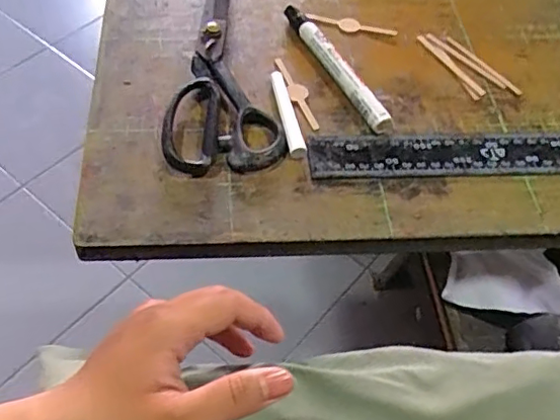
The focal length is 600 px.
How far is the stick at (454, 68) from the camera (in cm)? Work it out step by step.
Edge pixels: (418, 35), (481, 97)
Real size parallel to the image plane ≈ 7.2 cm
Size in the image = sqrt((481 - 418)^2 + (97 - 35)^2) = 88 px
Distance = focal length * real size / size in the image = 600 * 7.2 / 88 = 49.1 cm
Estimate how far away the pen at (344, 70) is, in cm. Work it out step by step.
Edge pixels: (289, 5), (388, 131)
Real size parallel to the image plane ≈ 12.6 cm
Size in the image = sqrt((388 - 289)^2 + (131 - 5)^2) = 160 px
Distance = focal length * real size / size in the image = 600 * 12.6 / 160 = 47.2 cm
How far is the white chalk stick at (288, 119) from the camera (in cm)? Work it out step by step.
Edge pixels: (276, 71), (299, 156)
Real size parallel to the image plane ≈ 6.4 cm
Size in the image = sqrt((299 - 276)^2 + (156 - 71)^2) = 88 px
Distance = focal length * real size / size in the image = 600 * 6.4 / 88 = 43.6 cm
